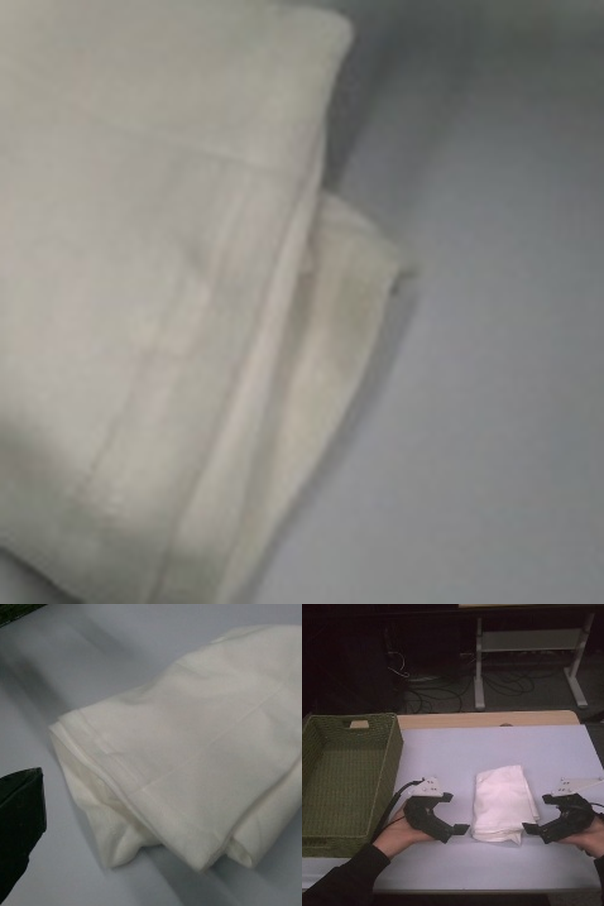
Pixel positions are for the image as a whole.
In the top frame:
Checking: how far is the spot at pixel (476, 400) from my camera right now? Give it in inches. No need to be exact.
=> About 10 inches
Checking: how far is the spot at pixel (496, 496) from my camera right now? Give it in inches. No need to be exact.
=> About 9 inches
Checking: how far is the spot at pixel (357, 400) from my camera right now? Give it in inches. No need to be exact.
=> About 9 inches
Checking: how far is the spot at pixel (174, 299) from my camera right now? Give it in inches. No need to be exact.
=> About 8 inches
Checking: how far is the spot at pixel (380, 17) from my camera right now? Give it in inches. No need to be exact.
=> About 13 inches
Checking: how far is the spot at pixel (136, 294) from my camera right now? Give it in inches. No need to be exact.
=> About 8 inches
